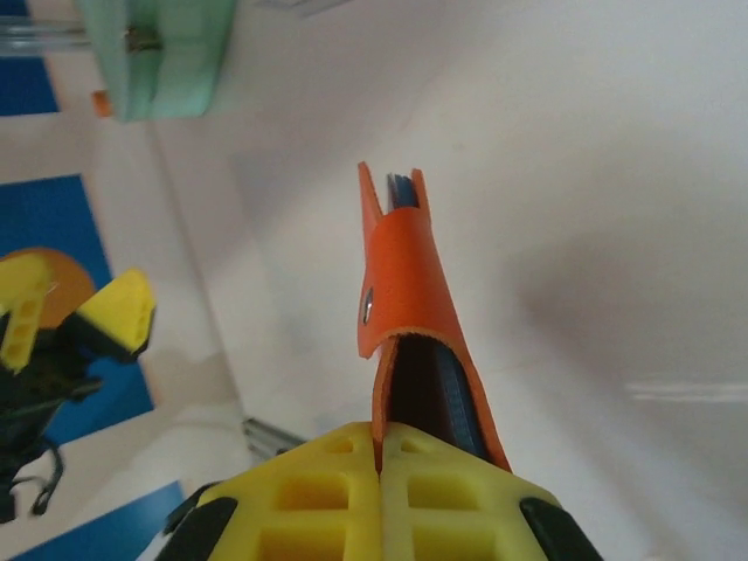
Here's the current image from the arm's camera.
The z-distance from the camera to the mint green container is 0.377 m.
